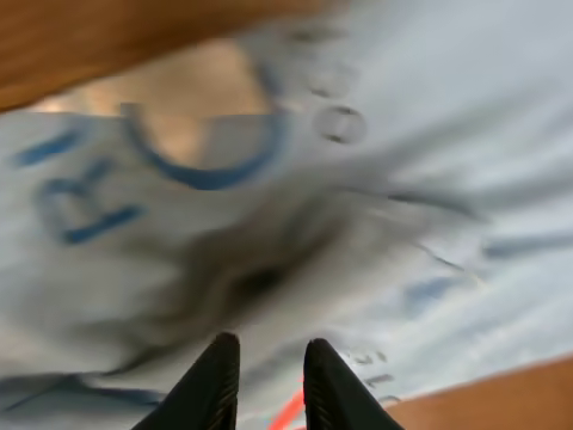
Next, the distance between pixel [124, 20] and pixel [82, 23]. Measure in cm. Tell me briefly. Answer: Pixel [124, 20] and pixel [82, 23] sit about 1.4cm from each other.
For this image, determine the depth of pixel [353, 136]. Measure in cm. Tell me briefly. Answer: The distance between the lens and pixel [353, 136] is 15.4cm.
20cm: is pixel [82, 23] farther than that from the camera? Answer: No.
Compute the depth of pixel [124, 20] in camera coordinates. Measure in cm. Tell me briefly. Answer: Pixel [124, 20] lies at roughly 13.0cm from the camera.
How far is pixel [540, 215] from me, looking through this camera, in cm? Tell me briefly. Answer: Pixel [540, 215] lies at roughly 17.7cm from the camera.
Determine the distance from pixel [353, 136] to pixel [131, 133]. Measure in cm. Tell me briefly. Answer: The real-world distance between pixel [353, 136] and pixel [131, 133] is approximately 8.6cm.
